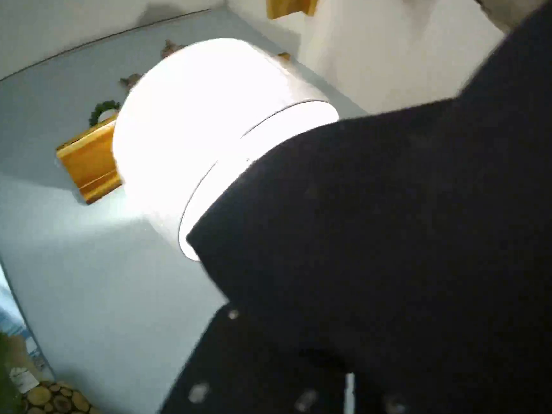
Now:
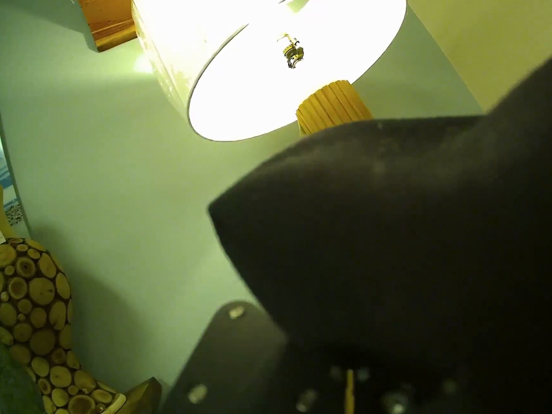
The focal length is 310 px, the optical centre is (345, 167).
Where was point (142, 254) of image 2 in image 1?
[160, 381]
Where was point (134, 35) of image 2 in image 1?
[118, 184]
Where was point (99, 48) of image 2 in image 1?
[87, 201]
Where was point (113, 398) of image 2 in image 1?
out of view
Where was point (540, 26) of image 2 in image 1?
[460, 86]
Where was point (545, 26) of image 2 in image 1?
hidden
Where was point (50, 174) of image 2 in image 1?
[64, 322]
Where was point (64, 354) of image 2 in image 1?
out of view
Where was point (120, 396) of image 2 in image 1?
out of view
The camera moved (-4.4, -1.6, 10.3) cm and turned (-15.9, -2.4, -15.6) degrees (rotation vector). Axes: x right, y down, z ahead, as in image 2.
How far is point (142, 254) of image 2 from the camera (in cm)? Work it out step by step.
In image 1: (160, 381)
Lens distortion: too large to triangulate
Depth by eye: about 69.9 cm
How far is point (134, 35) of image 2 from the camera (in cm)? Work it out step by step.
In image 1: (118, 184)
Lens distortion: too large to triangulate
Depth by eye: about 84.2 cm
